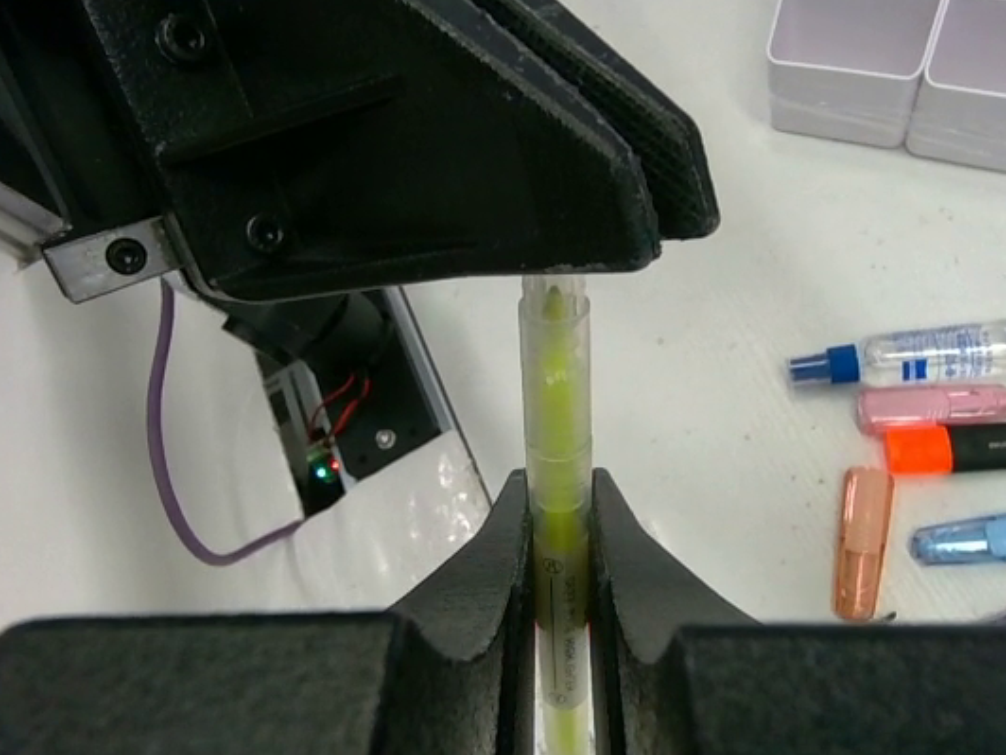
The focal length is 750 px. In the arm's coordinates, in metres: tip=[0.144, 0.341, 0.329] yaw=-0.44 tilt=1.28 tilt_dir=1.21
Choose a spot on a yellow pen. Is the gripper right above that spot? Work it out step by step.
Yellow pen: at (555, 333)
Where the gripper would land: (709, 602)
Offset right in the image ≈ 0.013 m, after correcting for the viewing angle (in raw pixels, the point is left of the landing spot)
Offset up in the image ≈ 0.002 m
Image right, in the arm's axes = (cos(yaw), sin(yaw)) = (cos(-0.44), sin(-0.44)) = (0.905, -0.426)
Image up, in the arm's axes = (-sin(yaw), cos(yaw)) = (0.426, 0.905)
Move = offset right × image right + offset up × image up = 0.013 × (0.905, -0.426) + 0.002 × (0.426, 0.905) = (0.013, -0.004) m
Goal = tip + move = (0.144, 0.341) + (0.013, -0.004) = (0.157, 0.337) m
Length of the move = √(0.013² + (-0.004)²) = 0.014 m
Lined up (within 0.02 m)? 0.014 < 0.02, so yes
